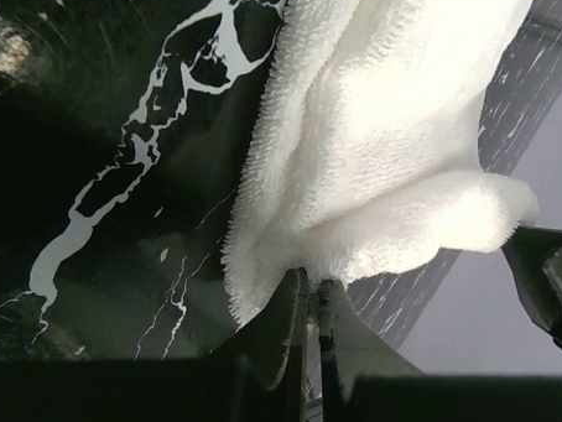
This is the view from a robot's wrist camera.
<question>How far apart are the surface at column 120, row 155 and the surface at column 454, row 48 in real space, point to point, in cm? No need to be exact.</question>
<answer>11 centimeters</answer>
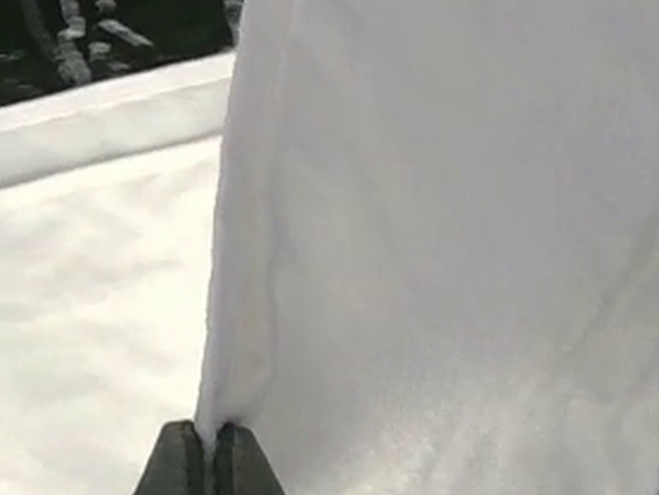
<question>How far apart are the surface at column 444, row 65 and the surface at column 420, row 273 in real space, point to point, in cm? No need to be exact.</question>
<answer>6 centimeters</answer>
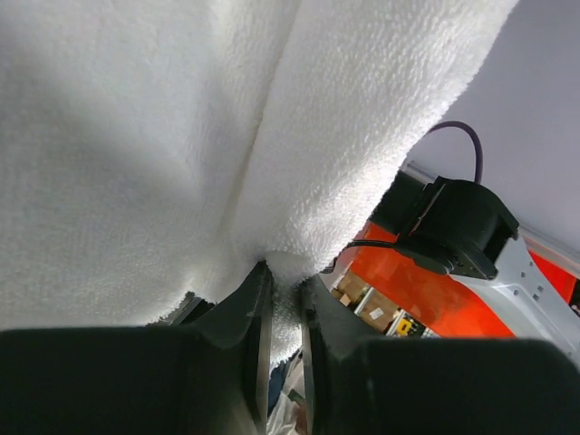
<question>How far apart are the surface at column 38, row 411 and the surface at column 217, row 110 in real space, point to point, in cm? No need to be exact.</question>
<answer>10 centimeters</answer>
